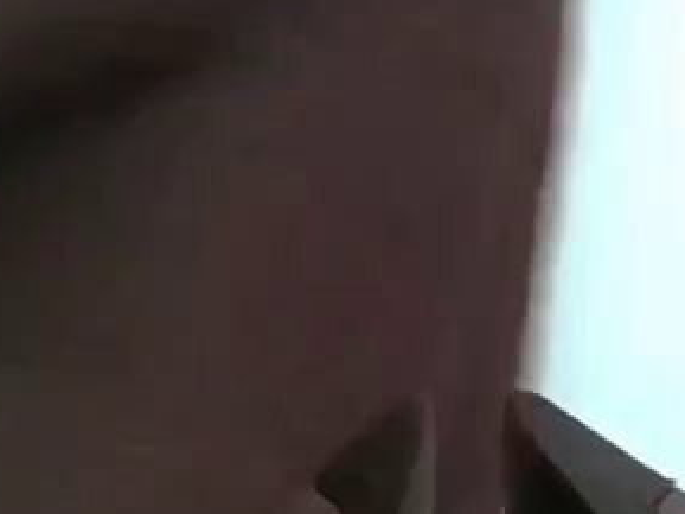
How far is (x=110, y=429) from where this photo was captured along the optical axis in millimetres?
132

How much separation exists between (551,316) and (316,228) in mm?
50

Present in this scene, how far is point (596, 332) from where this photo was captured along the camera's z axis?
15.0cm

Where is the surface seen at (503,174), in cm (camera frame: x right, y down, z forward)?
(3.1, -1.6, 14.4)

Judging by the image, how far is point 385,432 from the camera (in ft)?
0.285

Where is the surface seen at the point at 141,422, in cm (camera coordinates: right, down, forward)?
(-3.4, 2.9, 13.3)

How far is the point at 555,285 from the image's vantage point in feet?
0.490

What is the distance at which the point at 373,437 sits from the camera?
0.085 meters

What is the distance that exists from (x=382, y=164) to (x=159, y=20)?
4.6cm

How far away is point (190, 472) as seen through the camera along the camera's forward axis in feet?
0.438

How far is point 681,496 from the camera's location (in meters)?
0.069

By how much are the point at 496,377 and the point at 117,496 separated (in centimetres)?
7.1

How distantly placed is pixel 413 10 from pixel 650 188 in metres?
0.059

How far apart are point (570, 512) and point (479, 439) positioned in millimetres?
70

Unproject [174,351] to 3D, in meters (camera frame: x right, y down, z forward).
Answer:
(-0.029, 0.016, 0.134)

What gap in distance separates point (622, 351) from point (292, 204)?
0.072m

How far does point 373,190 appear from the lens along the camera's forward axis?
140 mm

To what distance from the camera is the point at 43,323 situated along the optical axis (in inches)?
5.21
